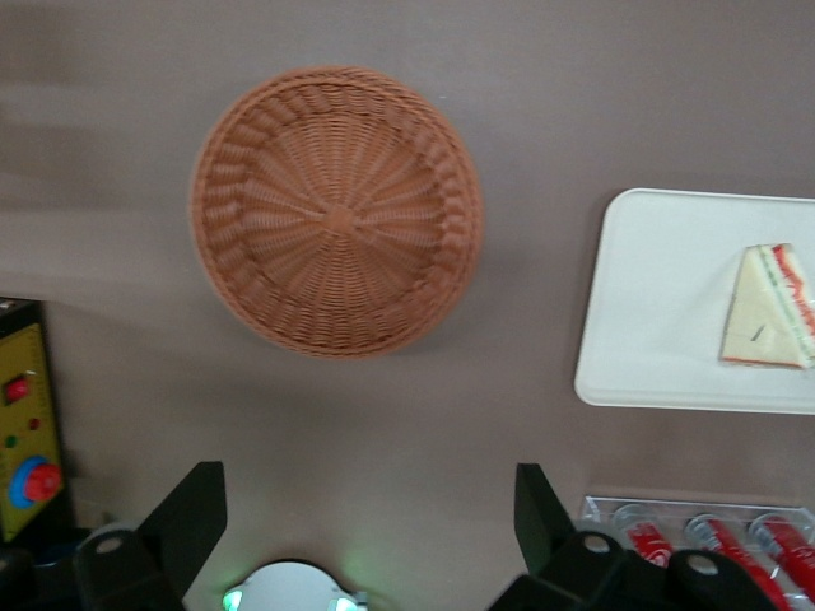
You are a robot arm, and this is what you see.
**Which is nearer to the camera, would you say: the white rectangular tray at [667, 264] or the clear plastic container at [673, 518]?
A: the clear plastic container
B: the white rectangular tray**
B: the white rectangular tray

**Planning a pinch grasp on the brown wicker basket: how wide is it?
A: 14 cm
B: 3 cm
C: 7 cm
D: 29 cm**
D: 29 cm

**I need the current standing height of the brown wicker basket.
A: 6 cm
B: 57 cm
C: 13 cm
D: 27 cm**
A: 6 cm

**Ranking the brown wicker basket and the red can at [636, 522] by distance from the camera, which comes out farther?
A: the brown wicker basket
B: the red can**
B: the red can

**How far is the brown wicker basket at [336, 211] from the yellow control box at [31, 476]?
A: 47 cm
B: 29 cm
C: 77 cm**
A: 47 cm

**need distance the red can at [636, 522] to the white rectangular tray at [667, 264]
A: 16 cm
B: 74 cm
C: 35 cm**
C: 35 cm

